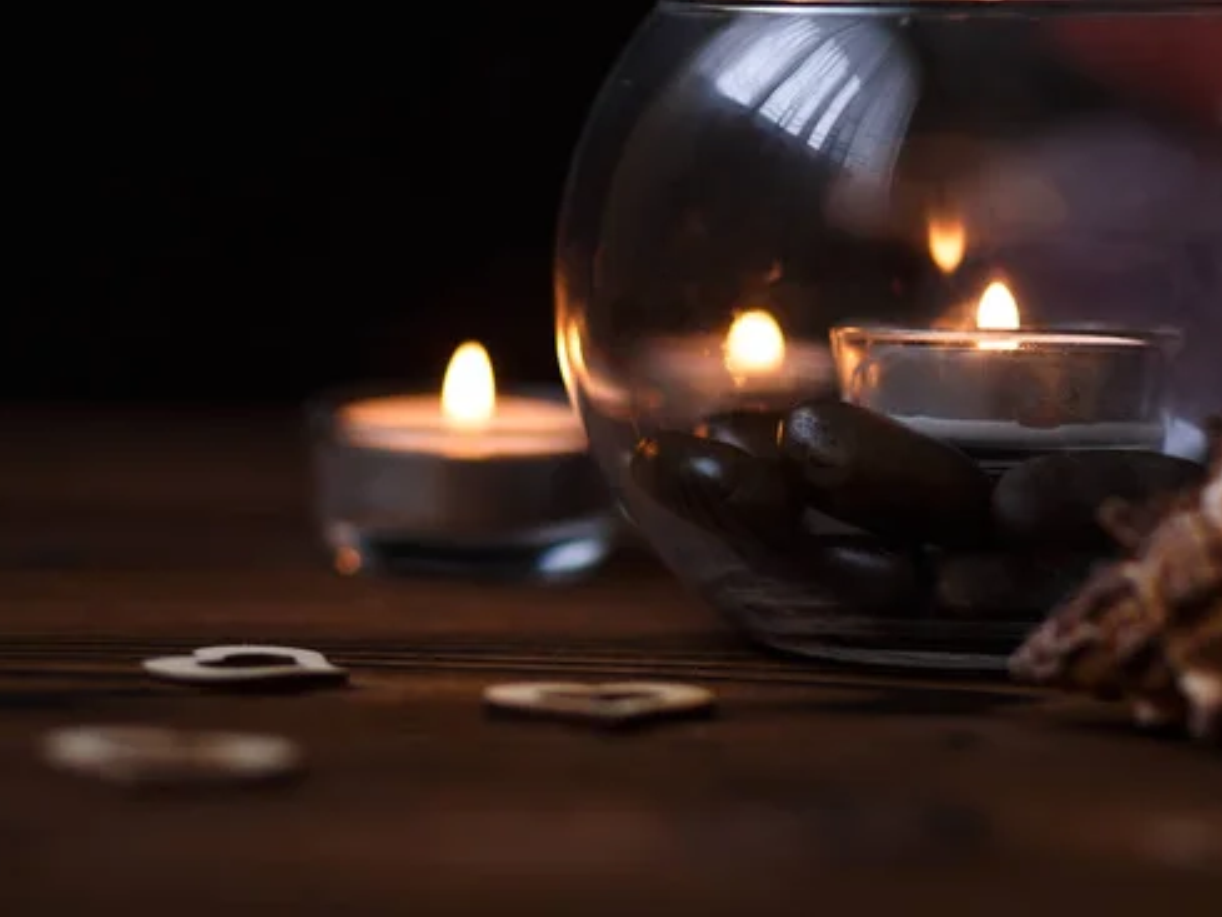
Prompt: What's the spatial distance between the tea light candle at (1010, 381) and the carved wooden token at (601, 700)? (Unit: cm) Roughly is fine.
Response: about 7 centimetres

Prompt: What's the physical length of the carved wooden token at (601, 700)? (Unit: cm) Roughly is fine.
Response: about 3 centimetres

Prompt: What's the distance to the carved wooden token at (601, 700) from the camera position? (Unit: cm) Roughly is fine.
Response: about 52 centimetres

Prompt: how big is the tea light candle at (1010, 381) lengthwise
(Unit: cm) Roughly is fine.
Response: about 4 centimetres

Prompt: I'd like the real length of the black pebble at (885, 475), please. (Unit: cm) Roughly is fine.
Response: about 3 centimetres

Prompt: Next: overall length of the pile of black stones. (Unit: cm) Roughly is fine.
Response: about 7 centimetres

